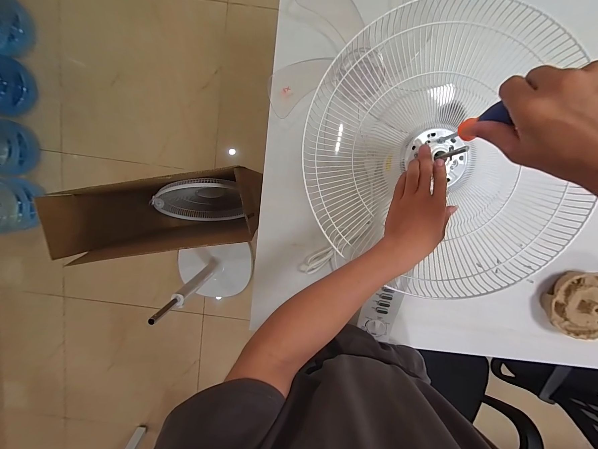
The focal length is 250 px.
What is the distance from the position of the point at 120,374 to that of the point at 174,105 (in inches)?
59.44

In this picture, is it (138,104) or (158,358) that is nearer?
(138,104)

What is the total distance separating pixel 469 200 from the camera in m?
0.429

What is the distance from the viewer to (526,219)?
1.373ft

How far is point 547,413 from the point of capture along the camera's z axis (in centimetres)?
163.4

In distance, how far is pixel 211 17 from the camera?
3.822 feet

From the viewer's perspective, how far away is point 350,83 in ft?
1.632

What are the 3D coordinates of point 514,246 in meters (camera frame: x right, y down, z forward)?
(0.358, 0.036, 0.419)

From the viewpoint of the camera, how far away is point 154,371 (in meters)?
1.511

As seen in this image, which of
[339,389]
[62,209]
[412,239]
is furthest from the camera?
[62,209]

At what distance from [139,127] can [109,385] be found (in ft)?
4.680

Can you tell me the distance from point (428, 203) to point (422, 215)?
0.076ft

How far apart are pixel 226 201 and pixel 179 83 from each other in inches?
25.19

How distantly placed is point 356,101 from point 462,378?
1007mm

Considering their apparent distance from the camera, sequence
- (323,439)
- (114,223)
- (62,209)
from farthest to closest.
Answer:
(114,223)
(62,209)
(323,439)

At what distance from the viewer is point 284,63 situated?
53.4cm

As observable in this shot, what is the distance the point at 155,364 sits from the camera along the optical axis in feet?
4.906

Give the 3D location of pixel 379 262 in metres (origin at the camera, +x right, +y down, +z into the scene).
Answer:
(0.113, 0.054, 0.354)

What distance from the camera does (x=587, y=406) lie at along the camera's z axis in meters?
0.756

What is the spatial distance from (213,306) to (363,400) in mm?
1282

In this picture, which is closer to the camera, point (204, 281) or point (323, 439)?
point (323, 439)

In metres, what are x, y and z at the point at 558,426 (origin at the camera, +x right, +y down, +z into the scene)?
(1.634, 1.270, 1.588)

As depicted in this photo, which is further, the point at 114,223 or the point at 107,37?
the point at 107,37
